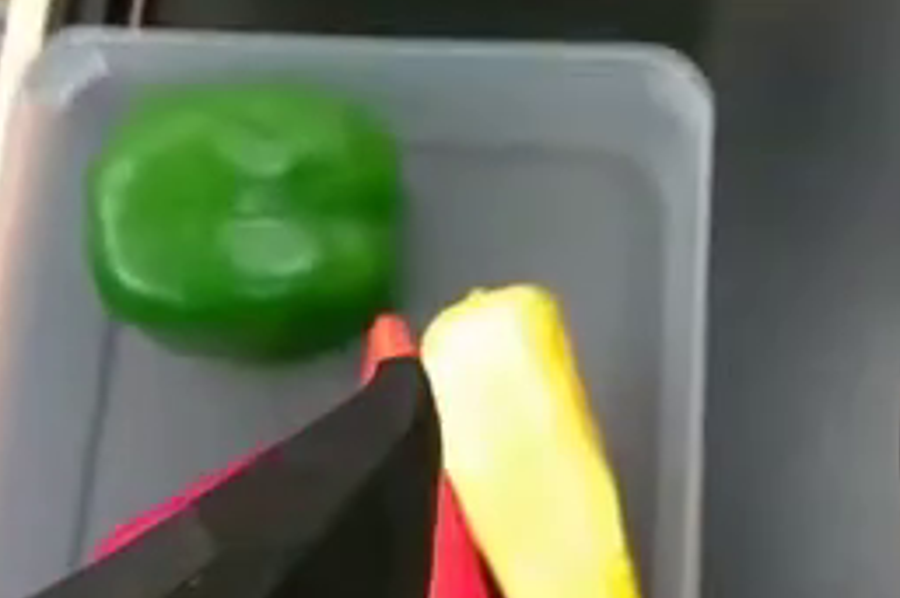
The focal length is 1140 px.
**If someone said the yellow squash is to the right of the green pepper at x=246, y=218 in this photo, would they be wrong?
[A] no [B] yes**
[A]

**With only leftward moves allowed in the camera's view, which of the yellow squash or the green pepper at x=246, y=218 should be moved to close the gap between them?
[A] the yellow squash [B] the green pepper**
[A]

